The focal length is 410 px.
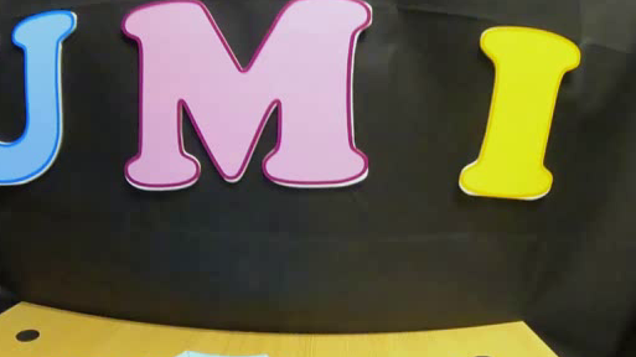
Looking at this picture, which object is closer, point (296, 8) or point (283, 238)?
point (296, 8)

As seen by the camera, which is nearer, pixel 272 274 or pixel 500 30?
pixel 500 30

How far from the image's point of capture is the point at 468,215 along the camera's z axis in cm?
58.9

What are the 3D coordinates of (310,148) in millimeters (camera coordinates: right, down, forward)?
(-11, -48, 553)

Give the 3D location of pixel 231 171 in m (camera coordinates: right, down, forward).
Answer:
(-0.124, -0.011, 0.557)

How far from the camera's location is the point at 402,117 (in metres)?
0.546

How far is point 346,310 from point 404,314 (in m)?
0.106

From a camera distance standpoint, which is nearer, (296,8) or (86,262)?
(296,8)

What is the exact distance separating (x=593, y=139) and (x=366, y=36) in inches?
16.53

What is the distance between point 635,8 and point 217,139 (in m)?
0.761

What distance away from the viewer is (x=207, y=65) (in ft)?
1.698

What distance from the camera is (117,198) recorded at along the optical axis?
56.8cm

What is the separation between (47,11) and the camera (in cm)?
48.8

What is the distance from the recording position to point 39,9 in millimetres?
486

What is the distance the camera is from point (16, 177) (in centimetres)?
54.1

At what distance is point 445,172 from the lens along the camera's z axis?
1.863 ft

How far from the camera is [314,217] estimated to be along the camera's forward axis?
1.923 ft

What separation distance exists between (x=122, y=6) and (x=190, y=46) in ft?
0.483

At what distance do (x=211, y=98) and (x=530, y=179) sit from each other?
1.643ft

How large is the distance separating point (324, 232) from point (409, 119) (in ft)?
0.749

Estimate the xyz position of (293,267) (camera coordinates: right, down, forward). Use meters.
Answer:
(-0.041, 0.159, 0.616)
